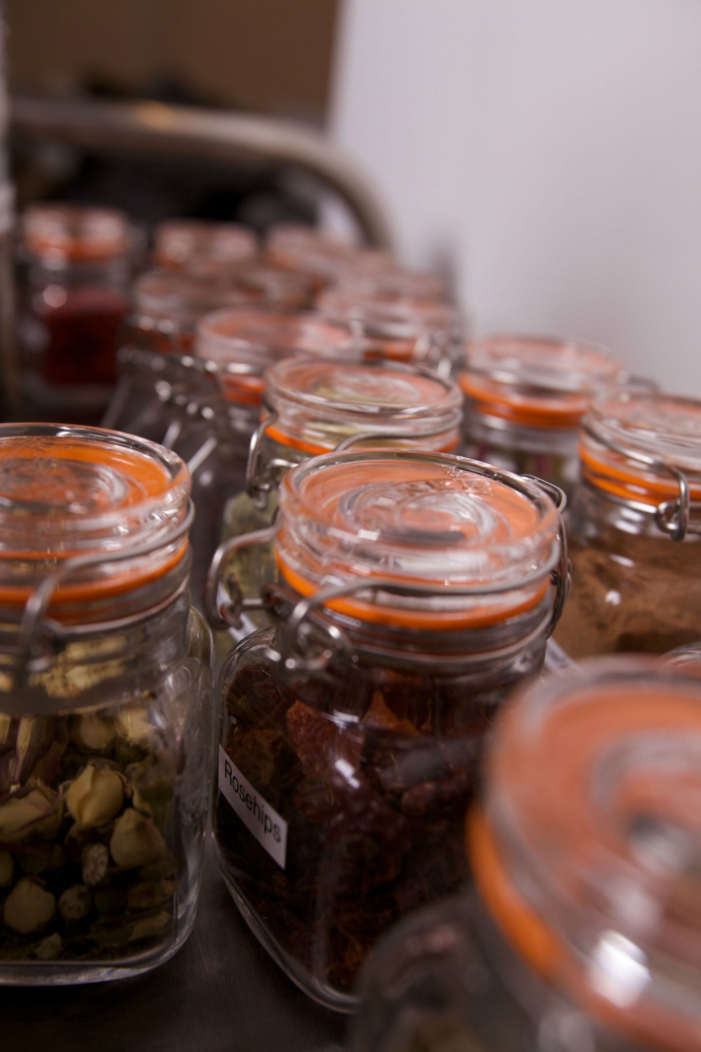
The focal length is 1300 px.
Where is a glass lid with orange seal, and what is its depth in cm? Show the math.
Position in the image: (422, 544)
Edges: (282, 519), (566, 571)
Apparent size = √((566 - 282)² + (571 - 519)²) = 289 px
True size ≈ 5.9 cm
Distance from the camera = focal length × true size / apparent size = 1300 × 5.9 / 289 = 26.5 cm
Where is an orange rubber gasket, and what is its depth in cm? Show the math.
Position in the image: (408, 616)
Edges: (290, 586), (536, 605)
Apparent size = √((536 - 290)² + (605 - 586)²) = 247 px
True size ≈ 4.8 cm
Distance from the camera = focal length × true size / apparent size = 1300 × 4.8 / 247 = 25.3 cm
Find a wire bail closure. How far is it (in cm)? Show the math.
Position in the image: (312, 605)
Edges: (208, 618), (564, 551)
Apparent size = √((564 - 208)² + (618 - 551)²) = 362 px
True size ≈ 7.5 cm
Distance from the camera = focal length × true size / apparent size = 1300 × 7.5 / 362 = 26.9 cm
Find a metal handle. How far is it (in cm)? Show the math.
Position in the image: (202, 143)
Edges: (13, 99), (375, 190)
Apparent size = √((375 - 13)² + (190 - 99)²) = 373 px
True size ≈ 21.1 cm
Distance from the camera = focal length × true size / apparent size = 1300 × 21.1 / 373 = 73.5 cm
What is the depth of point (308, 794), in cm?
26.7
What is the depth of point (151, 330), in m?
0.450
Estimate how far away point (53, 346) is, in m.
0.575
